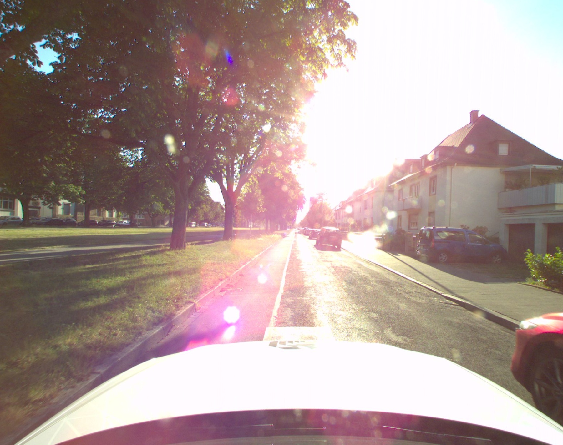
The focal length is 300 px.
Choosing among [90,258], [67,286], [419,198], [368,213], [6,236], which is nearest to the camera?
[67,286]

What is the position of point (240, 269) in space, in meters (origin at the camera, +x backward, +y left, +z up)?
(-11.06, 1.45, -1.70)

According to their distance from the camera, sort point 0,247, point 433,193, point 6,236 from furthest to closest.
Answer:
point 433,193 > point 6,236 > point 0,247

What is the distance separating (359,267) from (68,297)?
995 centimetres

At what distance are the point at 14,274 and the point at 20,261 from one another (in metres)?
2.31

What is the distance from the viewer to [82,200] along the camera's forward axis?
4506 centimetres

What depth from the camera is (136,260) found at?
10.5 meters

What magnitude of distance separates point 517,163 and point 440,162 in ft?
17.8

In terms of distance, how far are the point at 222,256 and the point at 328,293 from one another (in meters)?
7.06

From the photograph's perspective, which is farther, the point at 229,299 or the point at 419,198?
the point at 419,198

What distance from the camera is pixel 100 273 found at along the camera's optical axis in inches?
307

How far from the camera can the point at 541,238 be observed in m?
14.3

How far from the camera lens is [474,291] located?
836 cm

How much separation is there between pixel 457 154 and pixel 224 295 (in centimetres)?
2393

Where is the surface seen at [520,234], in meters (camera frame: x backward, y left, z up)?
(-16.04, -12.99, -0.65)

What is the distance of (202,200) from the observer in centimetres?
7753

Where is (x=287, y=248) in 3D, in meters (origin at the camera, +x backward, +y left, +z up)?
(-23.74, -0.57, -2.02)

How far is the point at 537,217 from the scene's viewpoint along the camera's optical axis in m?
14.6

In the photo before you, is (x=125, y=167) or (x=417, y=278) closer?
(x=417, y=278)

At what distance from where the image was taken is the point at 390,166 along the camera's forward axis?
47.3 m

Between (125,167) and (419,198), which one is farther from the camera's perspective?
(419,198)

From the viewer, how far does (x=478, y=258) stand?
14848 mm

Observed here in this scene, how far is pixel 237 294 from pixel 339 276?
12.9 feet
